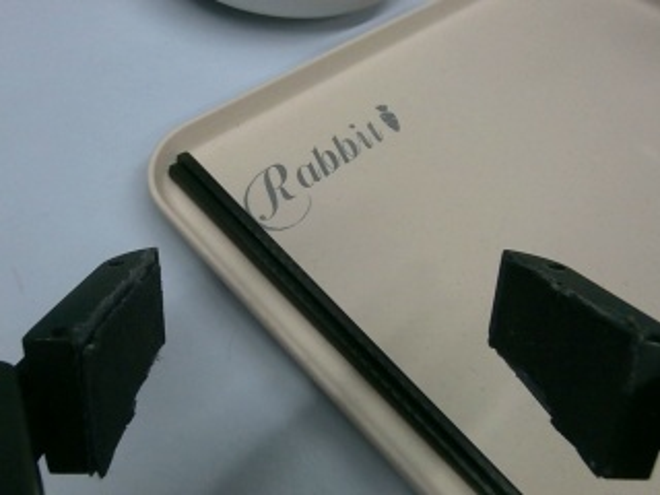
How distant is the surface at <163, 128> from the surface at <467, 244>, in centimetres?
15.4 cm

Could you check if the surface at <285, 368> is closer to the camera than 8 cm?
No

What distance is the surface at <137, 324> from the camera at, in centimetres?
7.7 cm

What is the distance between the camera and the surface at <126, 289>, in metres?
0.075 m

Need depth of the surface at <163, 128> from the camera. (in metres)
0.217 m

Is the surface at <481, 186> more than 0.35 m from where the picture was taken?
No

